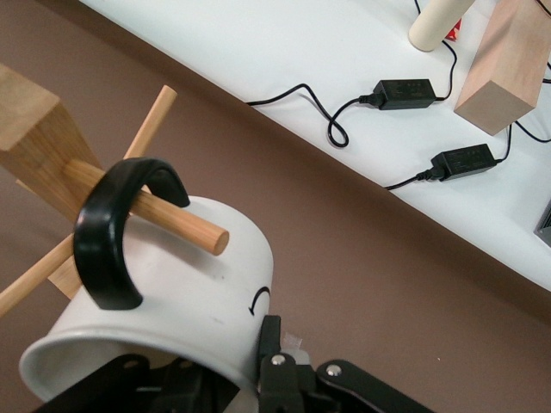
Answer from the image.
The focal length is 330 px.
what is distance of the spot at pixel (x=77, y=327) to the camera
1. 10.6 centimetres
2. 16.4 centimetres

1

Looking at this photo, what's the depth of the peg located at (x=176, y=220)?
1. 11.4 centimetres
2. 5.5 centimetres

1

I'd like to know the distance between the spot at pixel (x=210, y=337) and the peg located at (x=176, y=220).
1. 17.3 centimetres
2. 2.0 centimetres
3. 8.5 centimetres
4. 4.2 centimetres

4

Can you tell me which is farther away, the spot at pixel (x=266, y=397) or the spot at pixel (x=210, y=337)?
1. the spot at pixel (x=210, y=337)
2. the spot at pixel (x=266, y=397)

1

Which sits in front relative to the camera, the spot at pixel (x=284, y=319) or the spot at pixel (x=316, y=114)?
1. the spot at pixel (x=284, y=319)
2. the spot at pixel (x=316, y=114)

1

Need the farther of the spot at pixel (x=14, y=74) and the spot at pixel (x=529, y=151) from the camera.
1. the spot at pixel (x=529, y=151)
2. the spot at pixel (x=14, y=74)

1

